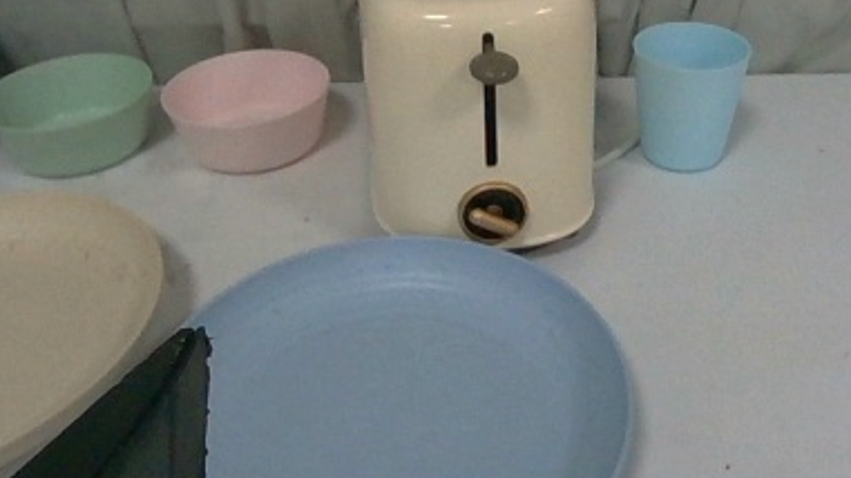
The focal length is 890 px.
- Distance from the jaw tips to the toaster located at (479, 61) along the approach axis (millimetres)? Leave out the unit.
= 333
- Distance from the jaw tips to the blue plate located at (421, 396) along the approach axis (millimetres)? Leave out the unit.
= 234
- Do I correct left or right to get aligned with the blue plate located at (421, 396)?
= left
